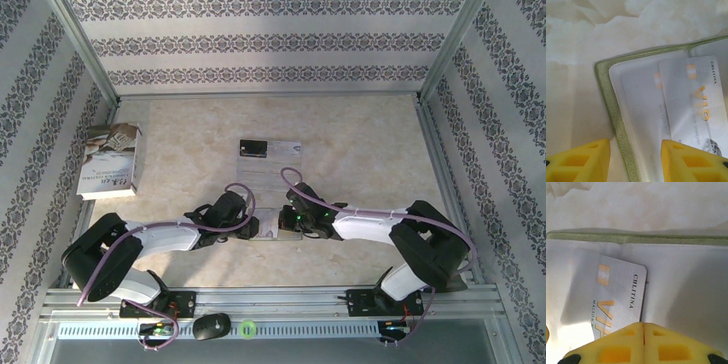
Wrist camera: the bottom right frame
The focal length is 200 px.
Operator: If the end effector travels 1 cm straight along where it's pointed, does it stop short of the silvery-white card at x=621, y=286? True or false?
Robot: true
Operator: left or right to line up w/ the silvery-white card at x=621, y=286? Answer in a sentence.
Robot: Compared with the jaws, the silvery-white card at x=621, y=286 is off to the left.
